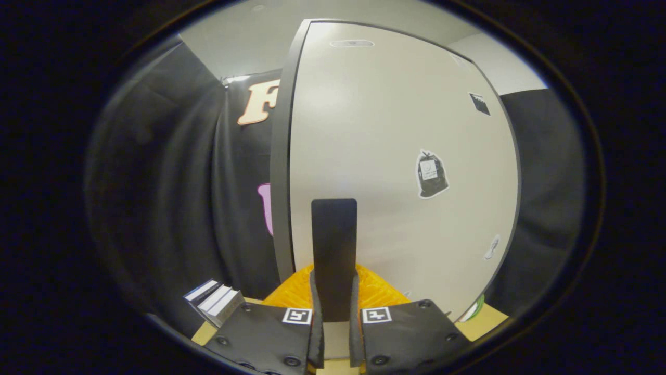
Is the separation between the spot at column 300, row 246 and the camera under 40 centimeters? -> yes
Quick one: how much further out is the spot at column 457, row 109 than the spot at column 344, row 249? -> 3.8 centimeters
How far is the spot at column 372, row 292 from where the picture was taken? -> 8.5 centimeters
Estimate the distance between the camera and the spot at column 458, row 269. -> 16.3 centimeters
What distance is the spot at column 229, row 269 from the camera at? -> 64.1 centimeters
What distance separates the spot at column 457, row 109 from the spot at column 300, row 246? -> 26.1 centimeters
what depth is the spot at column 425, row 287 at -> 16.1 centimeters
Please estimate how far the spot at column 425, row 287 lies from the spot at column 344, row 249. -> 14.6 centimeters
